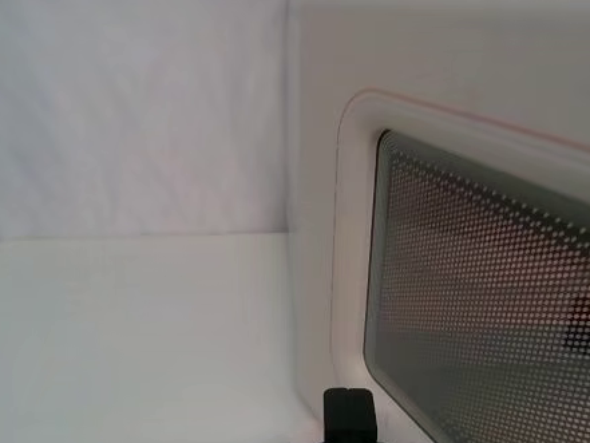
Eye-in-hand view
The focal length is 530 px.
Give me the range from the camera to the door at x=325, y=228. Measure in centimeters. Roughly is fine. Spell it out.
Twenty-seven centimetres
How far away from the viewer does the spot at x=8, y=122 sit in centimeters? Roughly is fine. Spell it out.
Fifty-two centimetres
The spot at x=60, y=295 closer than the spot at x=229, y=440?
No
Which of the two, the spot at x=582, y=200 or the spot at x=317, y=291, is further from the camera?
The spot at x=317, y=291
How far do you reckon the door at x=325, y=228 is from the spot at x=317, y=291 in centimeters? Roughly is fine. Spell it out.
Four centimetres
